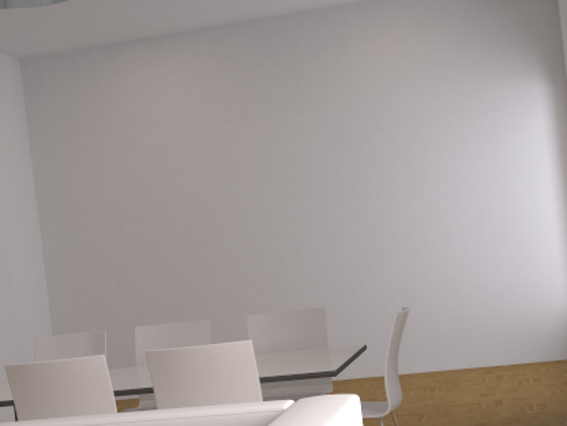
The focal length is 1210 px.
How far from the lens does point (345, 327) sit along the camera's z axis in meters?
11.5

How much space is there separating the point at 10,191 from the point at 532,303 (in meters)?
4.98

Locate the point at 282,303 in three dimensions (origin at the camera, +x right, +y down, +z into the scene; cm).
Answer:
(-1, 87, 1158)

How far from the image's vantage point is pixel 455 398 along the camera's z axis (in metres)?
9.38

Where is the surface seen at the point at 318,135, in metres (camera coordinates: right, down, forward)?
(0.32, -0.72, 11.54)

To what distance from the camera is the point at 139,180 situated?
1186cm

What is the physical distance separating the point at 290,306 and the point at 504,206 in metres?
2.18

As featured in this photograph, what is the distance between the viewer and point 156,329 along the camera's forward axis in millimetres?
7288

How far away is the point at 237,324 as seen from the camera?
11.7 meters

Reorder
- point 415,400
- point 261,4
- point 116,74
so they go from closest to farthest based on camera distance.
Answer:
1. point 415,400
2. point 261,4
3. point 116,74

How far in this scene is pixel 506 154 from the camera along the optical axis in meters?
11.2

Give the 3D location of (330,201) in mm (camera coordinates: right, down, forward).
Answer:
(438, -106, 11514)

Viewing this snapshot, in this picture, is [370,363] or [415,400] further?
[370,363]

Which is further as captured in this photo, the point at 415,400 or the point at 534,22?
the point at 534,22

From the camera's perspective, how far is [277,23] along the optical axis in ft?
38.1

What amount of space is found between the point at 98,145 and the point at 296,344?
17.8 feet

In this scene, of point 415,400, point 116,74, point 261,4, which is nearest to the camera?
point 415,400

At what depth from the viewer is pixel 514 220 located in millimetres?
11213

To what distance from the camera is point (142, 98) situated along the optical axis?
1185 cm

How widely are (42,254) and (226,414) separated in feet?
29.2

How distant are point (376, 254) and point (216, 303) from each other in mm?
1624

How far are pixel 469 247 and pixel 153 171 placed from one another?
3.12 meters

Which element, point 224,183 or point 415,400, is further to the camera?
point 224,183
